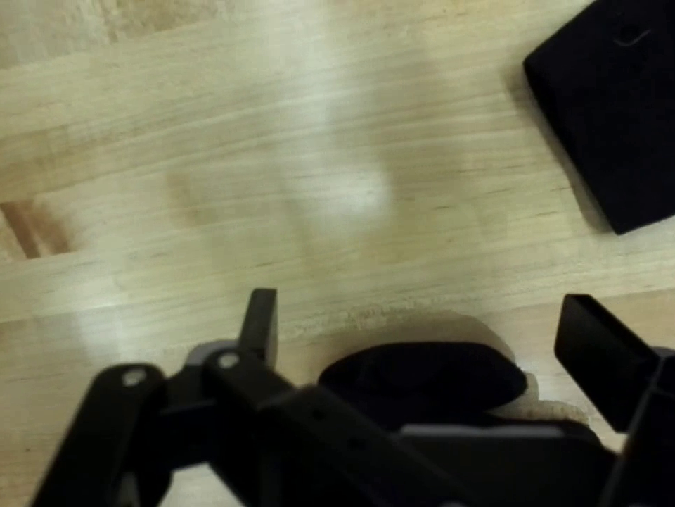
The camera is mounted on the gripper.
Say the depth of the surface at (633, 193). Around 7.3 in.
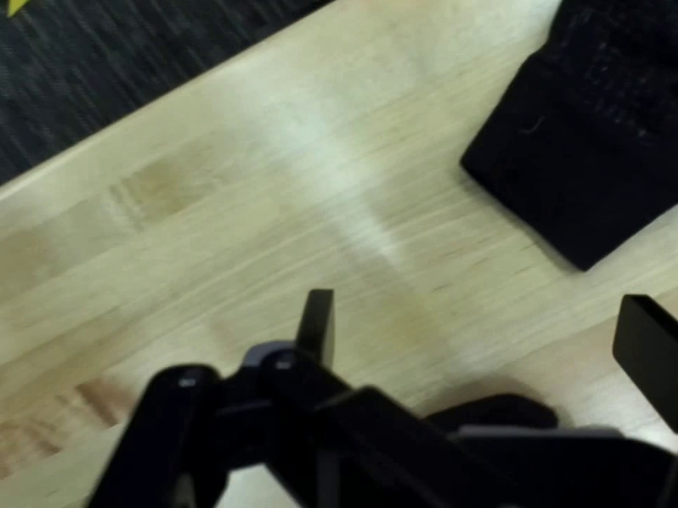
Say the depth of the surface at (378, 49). Around 9.0 in.
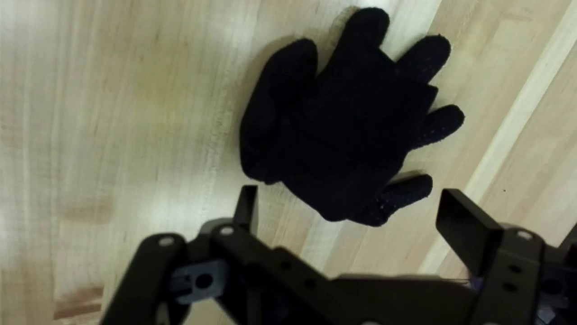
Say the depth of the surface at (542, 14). Around 9.0 in.
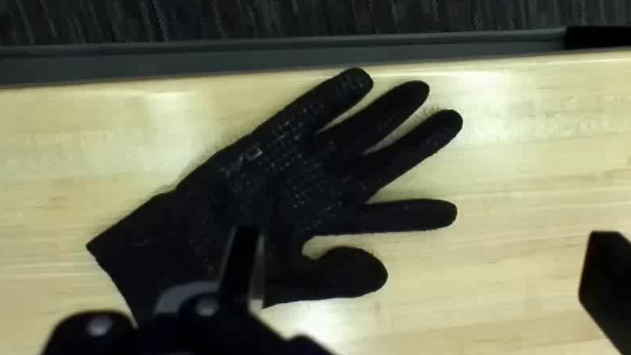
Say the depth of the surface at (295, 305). Around 15.4 in.
